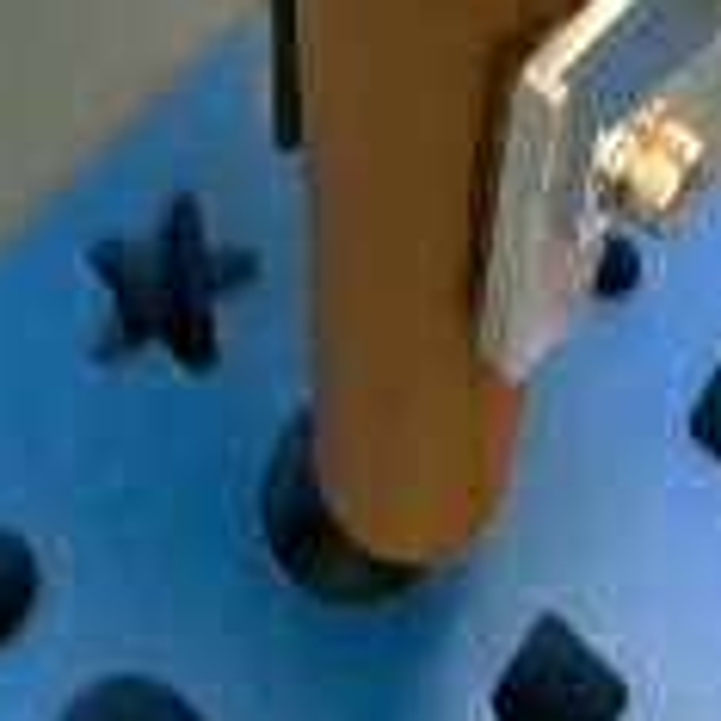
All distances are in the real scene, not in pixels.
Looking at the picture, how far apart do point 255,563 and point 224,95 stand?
0.364 ft

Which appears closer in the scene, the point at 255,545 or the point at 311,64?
the point at 311,64

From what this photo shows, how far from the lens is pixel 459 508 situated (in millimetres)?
192

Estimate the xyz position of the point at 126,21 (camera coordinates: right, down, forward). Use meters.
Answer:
(-0.088, -0.095, 0.362)

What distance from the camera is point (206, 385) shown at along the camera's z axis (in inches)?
9.15

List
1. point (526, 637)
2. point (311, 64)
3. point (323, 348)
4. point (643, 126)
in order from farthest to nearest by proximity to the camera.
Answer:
point (526, 637) > point (323, 348) > point (311, 64) > point (643, 126)

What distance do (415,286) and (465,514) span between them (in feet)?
0.162

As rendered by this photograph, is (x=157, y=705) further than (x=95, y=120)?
No

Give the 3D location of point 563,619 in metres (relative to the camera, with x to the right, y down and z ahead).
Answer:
(0.044, 0.042, 0.208)

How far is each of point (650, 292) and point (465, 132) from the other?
0.123 meters

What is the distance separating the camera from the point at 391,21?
0.127 m

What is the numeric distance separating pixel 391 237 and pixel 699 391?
0.374 ft

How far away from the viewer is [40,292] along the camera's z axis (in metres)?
0.244

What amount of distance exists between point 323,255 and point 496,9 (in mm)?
52

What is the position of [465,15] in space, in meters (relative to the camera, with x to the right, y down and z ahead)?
(0.013, -0.033, 0.125)

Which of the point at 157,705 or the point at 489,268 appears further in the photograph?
the point at 157,705

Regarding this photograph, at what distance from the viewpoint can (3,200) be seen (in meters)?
0.323

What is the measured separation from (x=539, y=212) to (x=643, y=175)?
1.7 cm

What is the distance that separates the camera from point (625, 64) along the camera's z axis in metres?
0.115

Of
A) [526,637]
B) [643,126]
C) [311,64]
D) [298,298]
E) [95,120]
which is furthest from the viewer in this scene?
[95,120]

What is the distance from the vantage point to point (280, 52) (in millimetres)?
156

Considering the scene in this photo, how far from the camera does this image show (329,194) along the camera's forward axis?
0.157m

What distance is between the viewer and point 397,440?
0.180 metres
